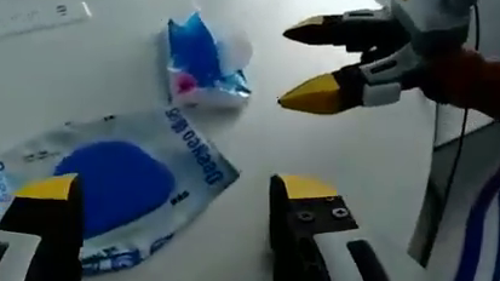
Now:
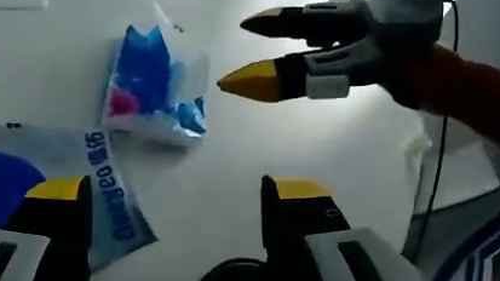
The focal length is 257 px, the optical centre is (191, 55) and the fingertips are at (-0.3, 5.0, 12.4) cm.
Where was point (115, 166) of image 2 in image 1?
[196, 129]
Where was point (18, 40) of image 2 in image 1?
[78, 50]
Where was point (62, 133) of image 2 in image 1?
[148, 115]
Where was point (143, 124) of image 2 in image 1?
[206, 94]
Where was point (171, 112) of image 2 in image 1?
[226, 80]
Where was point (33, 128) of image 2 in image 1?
[124, 116]
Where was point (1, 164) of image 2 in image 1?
[110, 150]
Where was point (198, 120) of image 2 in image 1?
[243, 85]
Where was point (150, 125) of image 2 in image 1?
[212, 94]
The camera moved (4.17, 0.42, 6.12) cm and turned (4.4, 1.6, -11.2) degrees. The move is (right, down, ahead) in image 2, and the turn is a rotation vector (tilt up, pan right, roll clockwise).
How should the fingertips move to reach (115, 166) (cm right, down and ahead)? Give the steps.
In image 1: (196, 129)
Lens distortion: too large to triangulate
Depth by eye ≈ 18.3 cm
Right of the camera ≈ -5.9 cm
Down from the camera ≈ 8.7 cm
Offset = (right, down, depth) - fingertips = (-5.9, 8.7, 18.3) - (-0.3, 5.0, 12.4) = (-5.6, 3.7, 5.9) cm
Between the fingers? no
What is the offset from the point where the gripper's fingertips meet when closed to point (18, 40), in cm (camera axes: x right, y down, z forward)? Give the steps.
In image 1: (78, 50)
Lens distortion: too large to triangulate
Depth by eye ≈ 23.7 cm
Right of the camera ≈ -19.0 cm
Down from the camera ≈ -1.6 cm
Offset = (right, down, depth) - fingertips = (-19.0, -1.6, 23.7) - (-0.3, 5.0, 12.4) = (-18.7, -6.6, 11.3) cm
Between the fingers? no
